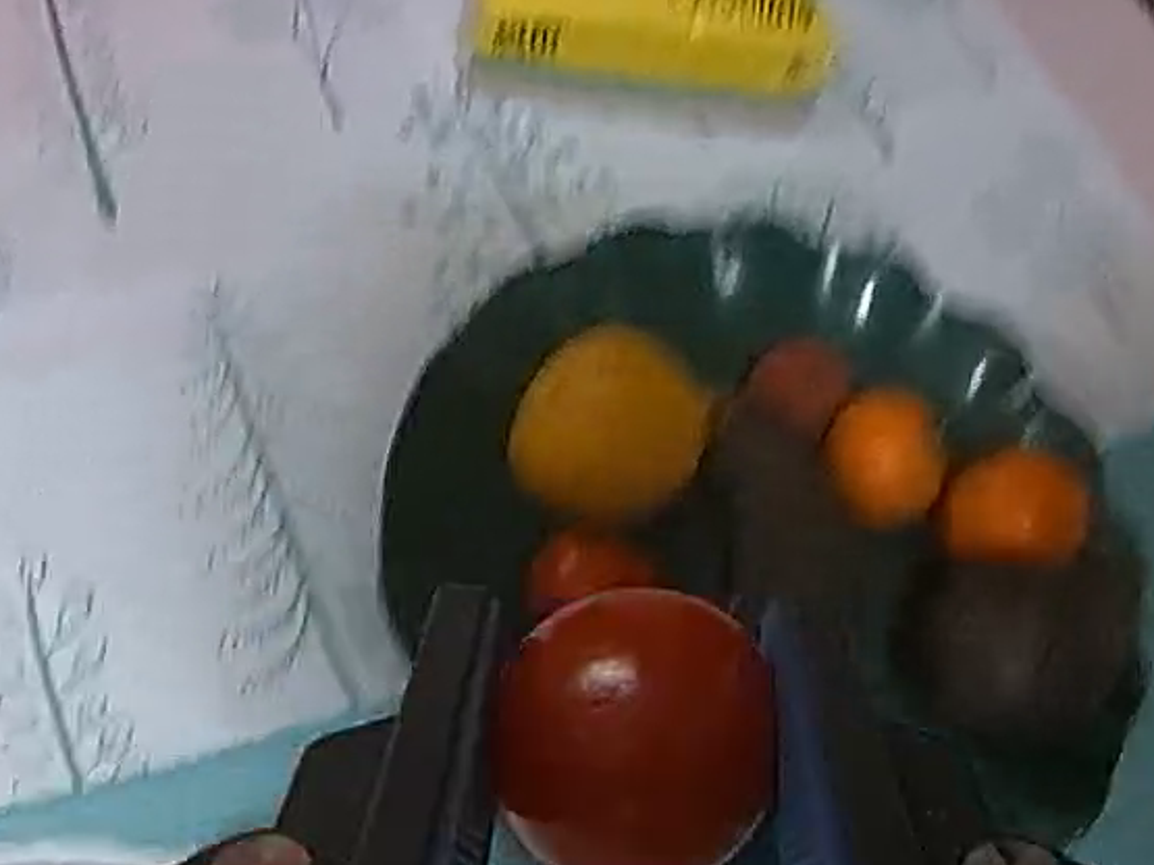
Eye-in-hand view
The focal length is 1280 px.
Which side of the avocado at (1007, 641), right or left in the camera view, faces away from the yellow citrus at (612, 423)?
Right.

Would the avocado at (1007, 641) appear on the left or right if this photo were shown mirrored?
Left.

